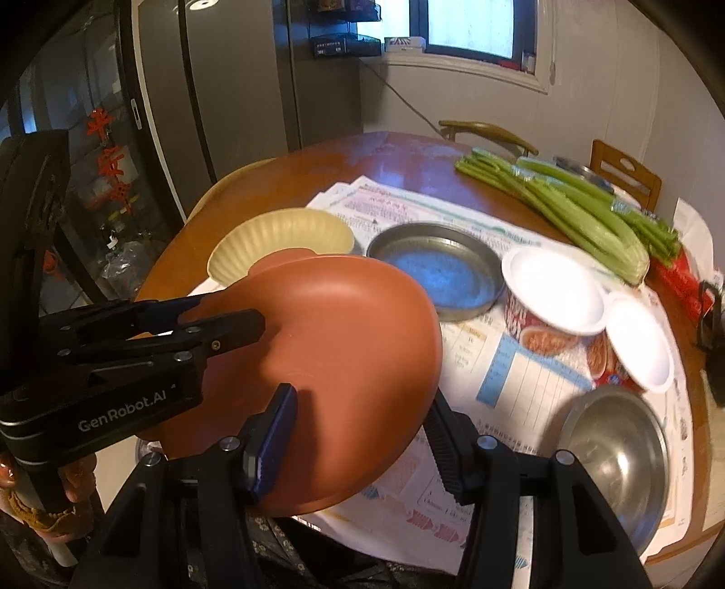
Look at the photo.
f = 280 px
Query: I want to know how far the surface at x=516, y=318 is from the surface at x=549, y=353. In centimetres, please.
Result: roughly 4.5 centimetres
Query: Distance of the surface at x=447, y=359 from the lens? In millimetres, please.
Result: roughly 207 millimetres
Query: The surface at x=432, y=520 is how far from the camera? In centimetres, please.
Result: roughly 13.2 centimetres
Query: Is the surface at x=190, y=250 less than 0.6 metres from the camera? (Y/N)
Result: Y
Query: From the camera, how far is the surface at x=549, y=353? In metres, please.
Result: roughly 0.194 metres
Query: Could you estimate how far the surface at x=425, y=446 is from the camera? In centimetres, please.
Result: roughly 16.5 centimetres
